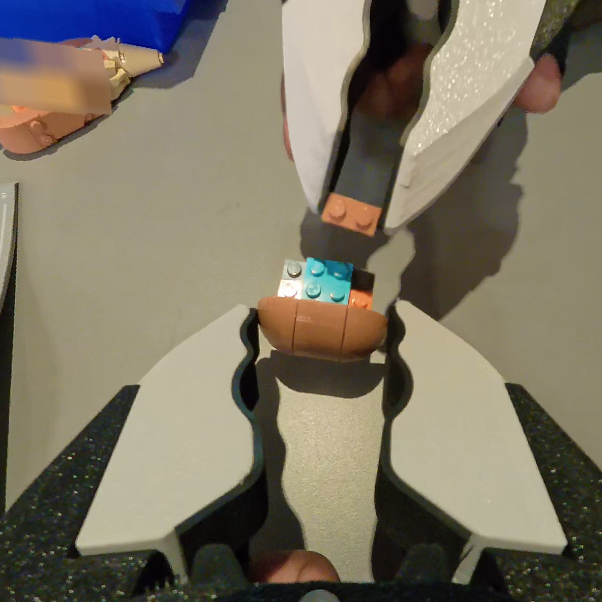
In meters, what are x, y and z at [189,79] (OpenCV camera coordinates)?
(-0.064, -0.127, 0.258)

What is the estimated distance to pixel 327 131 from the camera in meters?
0.12

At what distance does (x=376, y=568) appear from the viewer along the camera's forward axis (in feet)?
0.42

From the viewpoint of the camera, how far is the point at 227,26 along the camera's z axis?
0.923ft

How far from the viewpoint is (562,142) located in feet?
0.71

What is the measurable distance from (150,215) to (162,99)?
0.273ft

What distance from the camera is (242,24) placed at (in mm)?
281

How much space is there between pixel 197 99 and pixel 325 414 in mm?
195

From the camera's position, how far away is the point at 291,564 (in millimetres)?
100

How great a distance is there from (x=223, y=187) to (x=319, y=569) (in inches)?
6.93

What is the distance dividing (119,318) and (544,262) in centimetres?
19.0

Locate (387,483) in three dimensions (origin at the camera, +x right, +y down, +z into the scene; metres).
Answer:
(0.015, 0.033, 0.068)

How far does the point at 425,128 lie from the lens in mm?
111

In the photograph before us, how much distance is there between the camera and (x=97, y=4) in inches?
9.71

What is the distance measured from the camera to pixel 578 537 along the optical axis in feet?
0.19

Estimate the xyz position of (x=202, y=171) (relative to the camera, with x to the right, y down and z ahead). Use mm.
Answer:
(-50, -64, 222)
